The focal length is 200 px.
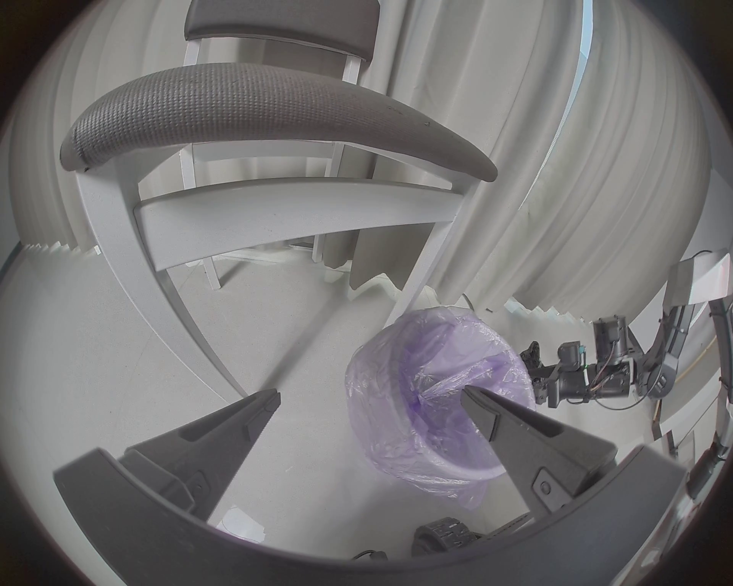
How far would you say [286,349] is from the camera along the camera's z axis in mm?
426

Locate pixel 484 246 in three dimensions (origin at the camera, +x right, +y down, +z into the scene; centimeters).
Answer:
(31.8, -12.8, 47.7)

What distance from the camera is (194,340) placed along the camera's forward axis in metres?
0.140

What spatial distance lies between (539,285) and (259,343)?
1050 millimetres

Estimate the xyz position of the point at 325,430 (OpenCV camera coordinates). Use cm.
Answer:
(-7.7, 26.2, 32.8)

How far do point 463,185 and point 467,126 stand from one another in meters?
0.262

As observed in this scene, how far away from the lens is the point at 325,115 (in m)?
0.076

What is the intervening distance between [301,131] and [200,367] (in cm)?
23.6

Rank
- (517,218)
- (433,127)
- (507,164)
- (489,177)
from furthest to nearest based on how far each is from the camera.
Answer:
(517,218) → (507,164) → (489,177) → (433,127)

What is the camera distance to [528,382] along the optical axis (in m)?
0.215

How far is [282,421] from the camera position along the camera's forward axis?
0.321 meters

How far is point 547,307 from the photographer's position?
74.9cm

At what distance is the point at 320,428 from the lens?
0.329 m

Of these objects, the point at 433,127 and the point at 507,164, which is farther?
the point at 507,164

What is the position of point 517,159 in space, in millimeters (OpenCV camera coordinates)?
(349, -310, 328)

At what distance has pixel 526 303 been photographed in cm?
76.2

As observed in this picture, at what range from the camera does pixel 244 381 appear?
35.1 centimetres

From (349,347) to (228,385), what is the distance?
29.6cm

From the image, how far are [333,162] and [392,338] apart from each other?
0.435 metres

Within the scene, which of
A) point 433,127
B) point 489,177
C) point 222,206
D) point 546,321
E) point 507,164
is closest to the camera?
point 222,206

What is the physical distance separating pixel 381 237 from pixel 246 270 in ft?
1.391

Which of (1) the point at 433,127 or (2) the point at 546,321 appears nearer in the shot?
(1) the point at 433,127

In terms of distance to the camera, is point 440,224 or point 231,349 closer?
point 440,224
